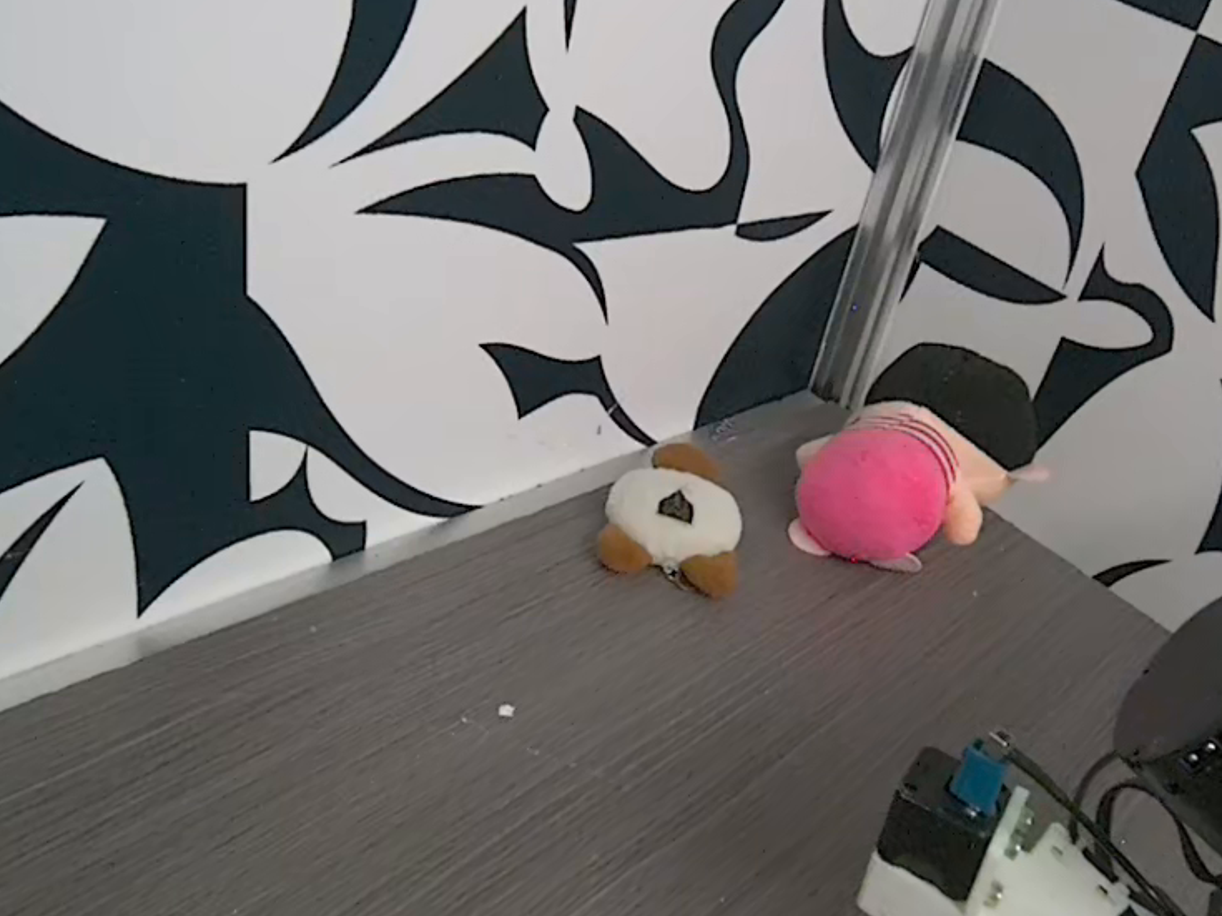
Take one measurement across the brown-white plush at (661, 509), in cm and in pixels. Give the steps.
Physical size: about 7.6 cm
Endpoints: (607, 496), (741, 530)
Size in the image = sqrt((741 - 607)^2 + (530 - 496)^2) = 138 px
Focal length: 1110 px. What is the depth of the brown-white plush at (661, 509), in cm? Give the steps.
Distance = focal length * physical size / size in the image = 1110 * 7.6 / 138 = 61.1 cm
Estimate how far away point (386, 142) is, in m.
0.498
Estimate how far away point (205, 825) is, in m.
0.425
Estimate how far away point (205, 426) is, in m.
0.497
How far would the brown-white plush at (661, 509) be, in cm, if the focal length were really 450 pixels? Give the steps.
Distance = focal length * physical size / size in the image = 450 * 7.6 / 138 = 24.8 cm
